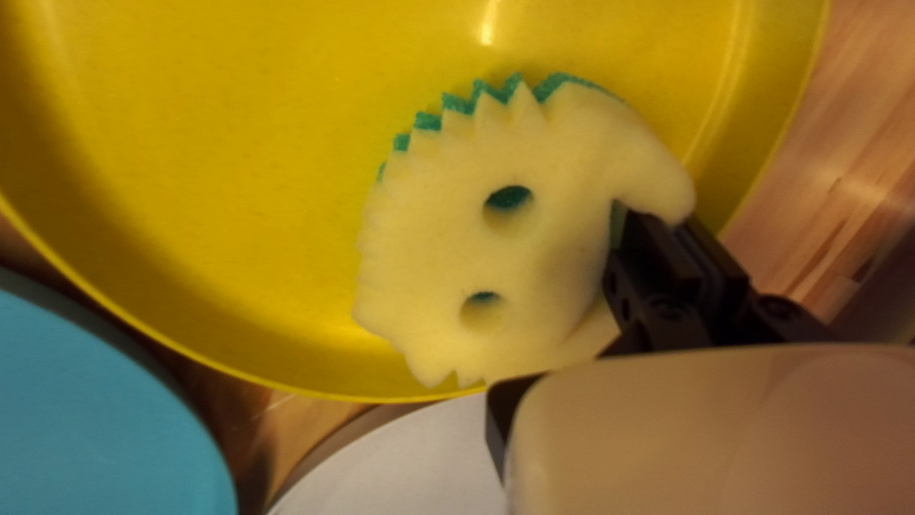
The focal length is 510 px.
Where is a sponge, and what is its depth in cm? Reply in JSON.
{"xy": [484, 243], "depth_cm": 14.3}
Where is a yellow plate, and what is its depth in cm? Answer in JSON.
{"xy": [205, 115], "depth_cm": 15.0}
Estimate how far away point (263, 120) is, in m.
0.155
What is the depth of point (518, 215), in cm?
14.8
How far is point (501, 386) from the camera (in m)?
0.103
